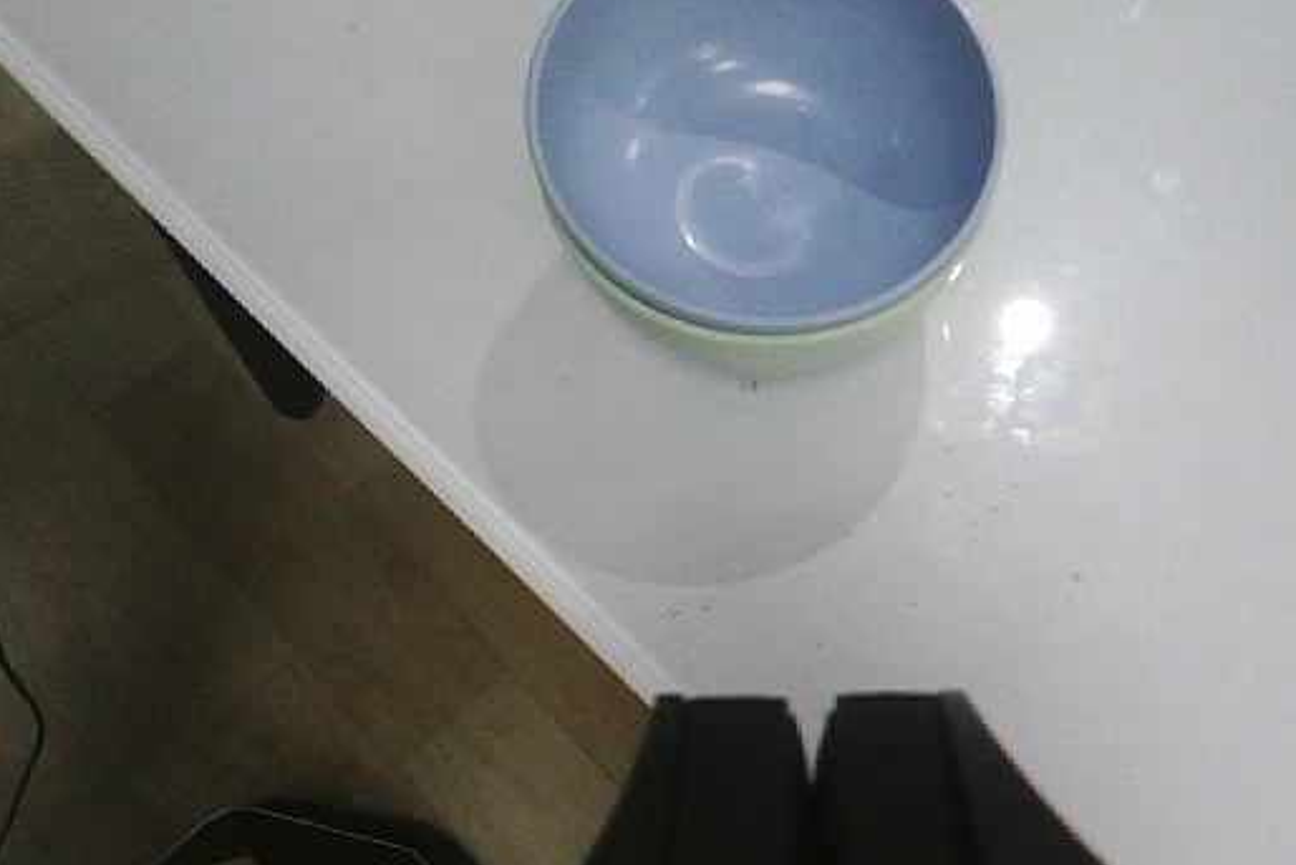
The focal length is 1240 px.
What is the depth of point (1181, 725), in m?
0.354
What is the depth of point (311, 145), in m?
0.433
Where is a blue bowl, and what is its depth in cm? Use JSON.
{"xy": [765, 102], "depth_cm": 41.2}
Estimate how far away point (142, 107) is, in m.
0.438
